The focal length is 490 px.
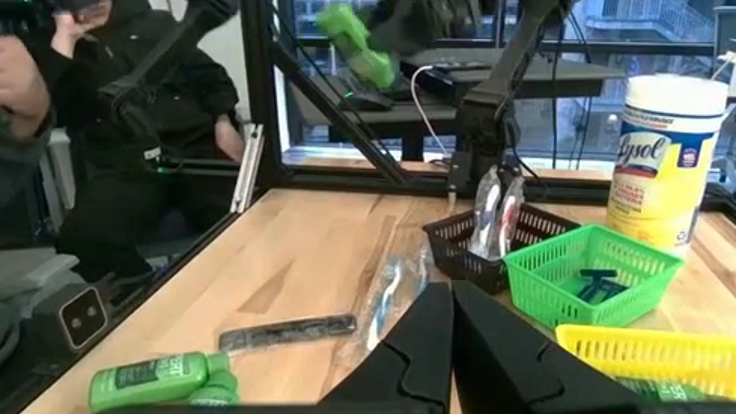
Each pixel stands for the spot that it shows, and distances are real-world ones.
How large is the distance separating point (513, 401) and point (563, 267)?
52.1 cm

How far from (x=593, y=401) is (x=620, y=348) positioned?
0.370 m

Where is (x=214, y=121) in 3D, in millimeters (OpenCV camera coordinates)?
(-531, -300, 1758)

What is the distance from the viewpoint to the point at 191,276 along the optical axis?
591 millimetres

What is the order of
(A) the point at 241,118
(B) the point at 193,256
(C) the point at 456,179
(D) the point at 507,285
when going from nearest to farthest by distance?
(D) the point at 507,285, (B) the point at 193,256, (C) the point at 456,179, (A) the point at 241,118

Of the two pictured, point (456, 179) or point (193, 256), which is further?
point (456, 179)

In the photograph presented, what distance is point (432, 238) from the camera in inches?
22.37

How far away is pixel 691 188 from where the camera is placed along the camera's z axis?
1.801ft

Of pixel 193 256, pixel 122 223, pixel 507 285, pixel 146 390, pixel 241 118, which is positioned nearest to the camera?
pixel 146 390

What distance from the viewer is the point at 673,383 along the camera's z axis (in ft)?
1.174

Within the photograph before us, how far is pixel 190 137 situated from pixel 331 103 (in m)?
1.009

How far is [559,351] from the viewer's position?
0.224 ft

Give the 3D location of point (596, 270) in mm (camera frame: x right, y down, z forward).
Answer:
(260, 72, 531)

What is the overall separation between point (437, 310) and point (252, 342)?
1.345 feet

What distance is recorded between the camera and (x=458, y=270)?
21.28 inches

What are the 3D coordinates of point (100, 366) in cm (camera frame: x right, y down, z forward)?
(-23.4, 14.0, 44.4)

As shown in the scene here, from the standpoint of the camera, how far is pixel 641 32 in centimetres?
322.5

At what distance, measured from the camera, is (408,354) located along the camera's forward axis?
2.72 inches

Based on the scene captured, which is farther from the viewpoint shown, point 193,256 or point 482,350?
point 193,256

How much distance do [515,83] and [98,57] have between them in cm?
131.5

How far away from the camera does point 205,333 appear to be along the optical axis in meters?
0.483

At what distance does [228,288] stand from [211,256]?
0.287ft

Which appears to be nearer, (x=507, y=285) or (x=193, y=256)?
(x=507, y=285)
